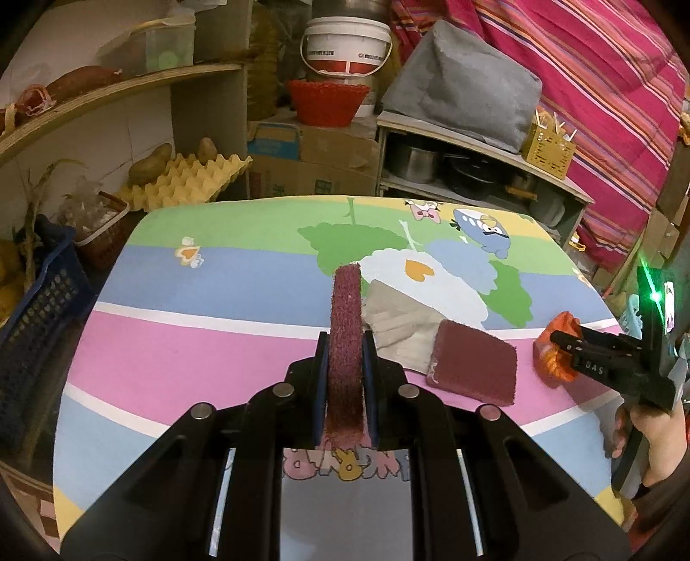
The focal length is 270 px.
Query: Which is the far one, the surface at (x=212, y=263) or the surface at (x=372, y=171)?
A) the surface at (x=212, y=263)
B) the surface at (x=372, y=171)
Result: B) the surface at (x=372, y=171)
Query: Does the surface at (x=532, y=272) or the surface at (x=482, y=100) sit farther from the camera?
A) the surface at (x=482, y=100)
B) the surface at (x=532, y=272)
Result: A) the surface at (x=482, y=100)
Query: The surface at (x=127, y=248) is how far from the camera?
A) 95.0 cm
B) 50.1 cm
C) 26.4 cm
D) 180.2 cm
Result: C) 26.4 cm
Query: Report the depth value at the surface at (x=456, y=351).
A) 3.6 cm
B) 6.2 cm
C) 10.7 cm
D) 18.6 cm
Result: D) 18.6 cm
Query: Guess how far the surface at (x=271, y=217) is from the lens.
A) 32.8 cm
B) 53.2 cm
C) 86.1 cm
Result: A) 32.8 cm
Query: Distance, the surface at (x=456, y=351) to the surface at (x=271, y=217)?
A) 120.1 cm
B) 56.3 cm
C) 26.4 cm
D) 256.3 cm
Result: C) 26.4 cm
